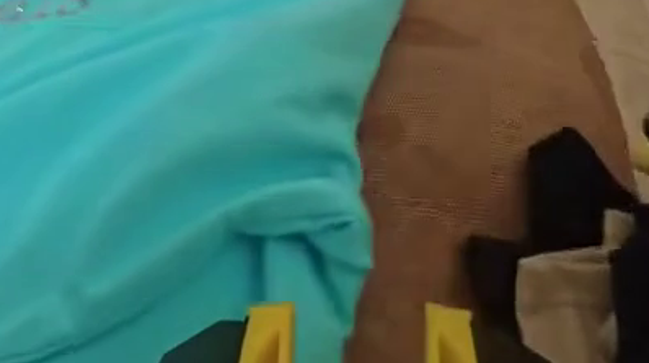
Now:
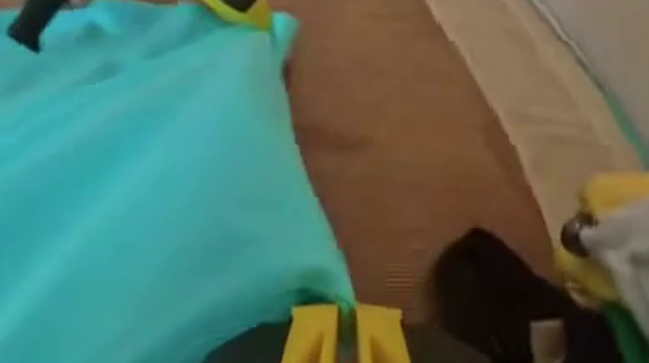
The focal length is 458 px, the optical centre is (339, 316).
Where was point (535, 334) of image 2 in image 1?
[608, 220]
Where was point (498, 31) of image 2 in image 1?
out of view
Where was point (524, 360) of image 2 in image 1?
[595, 237]
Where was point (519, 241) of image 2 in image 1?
[604, 150]
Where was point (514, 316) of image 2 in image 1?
[593, 200]
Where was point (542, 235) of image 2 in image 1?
[623, 150]
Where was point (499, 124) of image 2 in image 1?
[597, 52]
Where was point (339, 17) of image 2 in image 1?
out of view
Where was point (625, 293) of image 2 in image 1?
out of view
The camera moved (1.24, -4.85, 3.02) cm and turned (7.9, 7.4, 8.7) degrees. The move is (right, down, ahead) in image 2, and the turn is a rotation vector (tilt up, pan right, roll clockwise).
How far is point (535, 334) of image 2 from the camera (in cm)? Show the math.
In image 1: (608, 220)
Lens distortion: too large to triangulate
Estimated depth ≈ 21.7 cm
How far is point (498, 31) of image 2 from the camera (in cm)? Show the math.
In image 1: out of view, so can't triangulate
Estimated depth ≈ 40.5 cm
